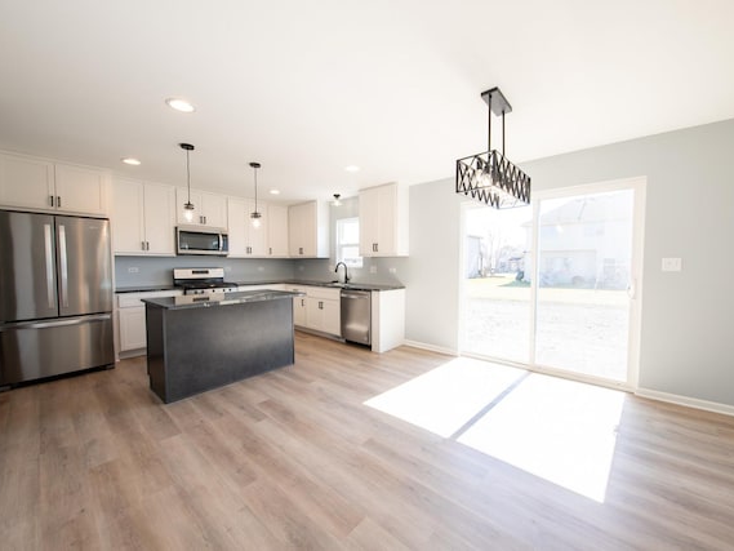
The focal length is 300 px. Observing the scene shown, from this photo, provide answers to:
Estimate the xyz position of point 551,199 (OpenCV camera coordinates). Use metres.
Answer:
(2.11, -0.87, 3.39)

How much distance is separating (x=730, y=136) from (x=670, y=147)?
1.15ft

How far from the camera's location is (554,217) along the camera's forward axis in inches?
134

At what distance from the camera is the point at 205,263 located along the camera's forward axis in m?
5.12

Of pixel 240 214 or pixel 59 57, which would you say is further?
pixel 240 214

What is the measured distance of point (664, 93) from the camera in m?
2.05

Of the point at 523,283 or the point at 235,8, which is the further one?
the point at 523,283

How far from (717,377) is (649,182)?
1798mm

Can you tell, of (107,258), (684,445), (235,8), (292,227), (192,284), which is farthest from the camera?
(292,227)

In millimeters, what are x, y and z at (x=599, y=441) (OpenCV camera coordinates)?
(1684, 1207, 2154)

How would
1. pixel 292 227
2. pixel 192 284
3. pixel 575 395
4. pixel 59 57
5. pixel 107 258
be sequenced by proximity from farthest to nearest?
pixel 292 227
pixel 192 284
pixel 107 258
pixel 575 395
pixel 59 57

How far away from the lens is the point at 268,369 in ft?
11.5

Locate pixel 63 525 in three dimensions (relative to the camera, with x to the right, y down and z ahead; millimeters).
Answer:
(-1495, 1235, 1472)

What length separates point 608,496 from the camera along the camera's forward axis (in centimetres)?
166

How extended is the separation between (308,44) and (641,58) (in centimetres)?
187

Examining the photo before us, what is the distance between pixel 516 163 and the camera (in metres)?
3.50

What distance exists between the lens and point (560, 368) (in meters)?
3.38

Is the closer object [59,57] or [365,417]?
[59,57]

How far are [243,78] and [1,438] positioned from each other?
3098 mm

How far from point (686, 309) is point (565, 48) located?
102 inches

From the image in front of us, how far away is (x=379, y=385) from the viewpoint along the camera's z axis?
124 inches

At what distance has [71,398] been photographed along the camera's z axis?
9.34ft

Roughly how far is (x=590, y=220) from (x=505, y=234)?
88cm
